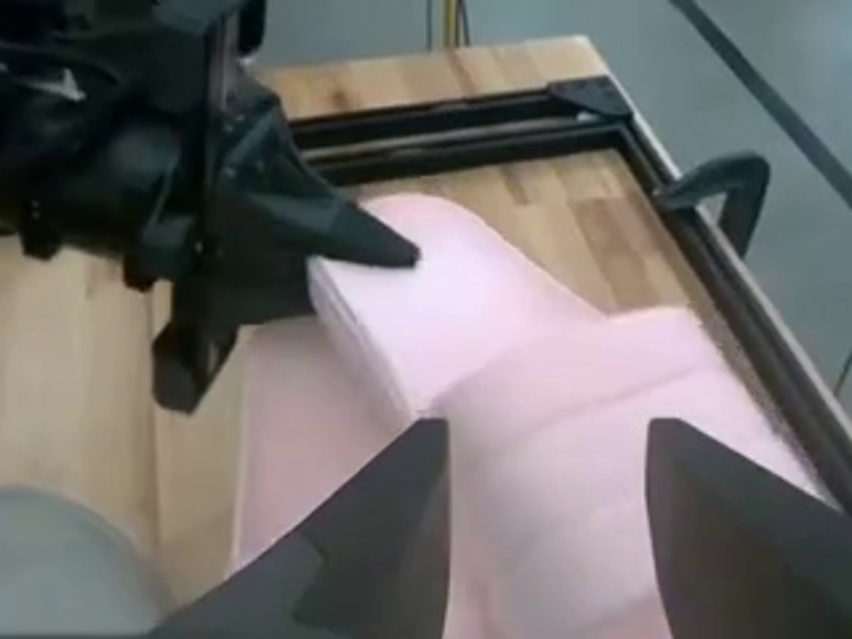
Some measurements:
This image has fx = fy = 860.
the pink slide at (459, 336) forward offset from the fingertips along the gripper's pointing direction = 17.8 centimeters.
the pink slide at (459, 336) horizontal side vs hand = Left.
